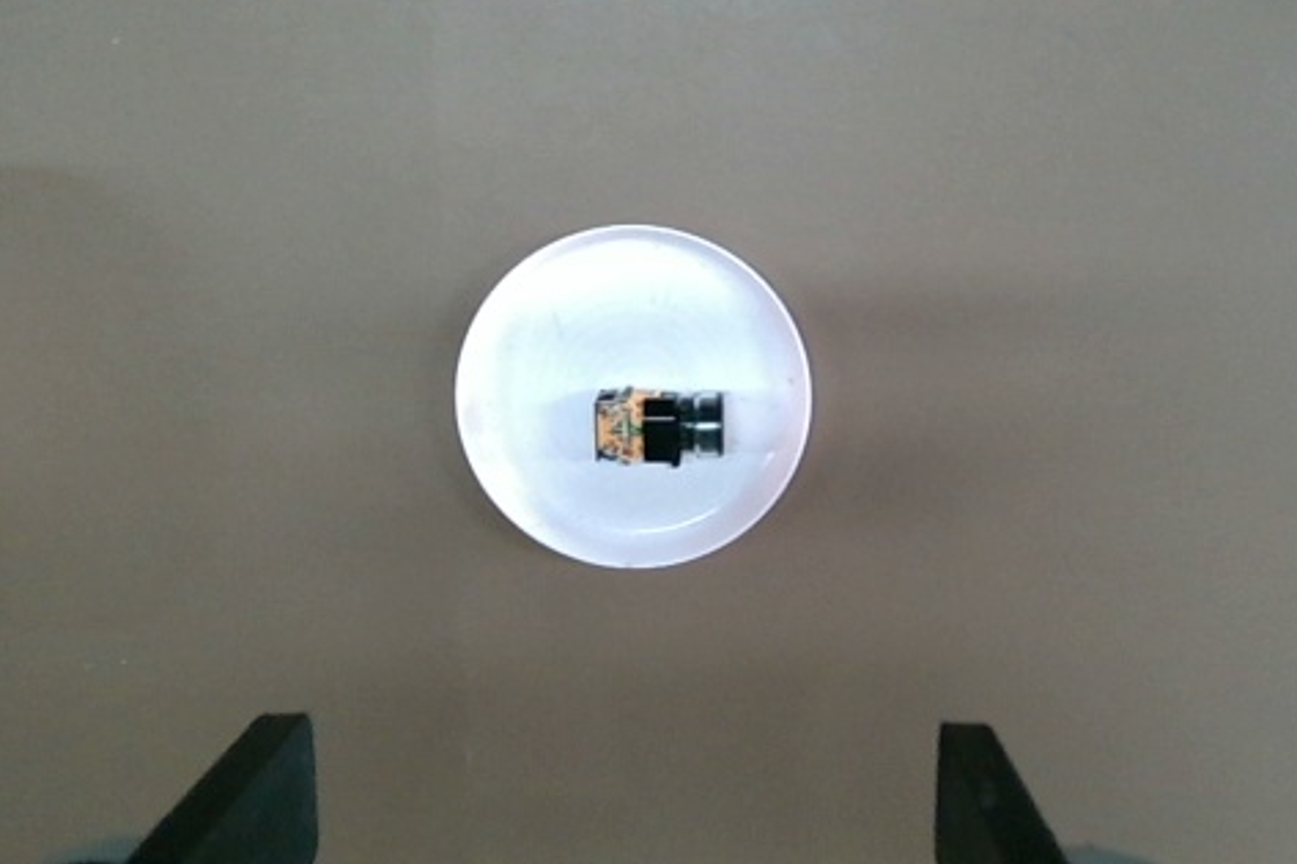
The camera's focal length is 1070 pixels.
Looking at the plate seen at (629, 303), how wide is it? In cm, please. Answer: 18.6
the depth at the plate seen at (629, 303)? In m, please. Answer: 0.562
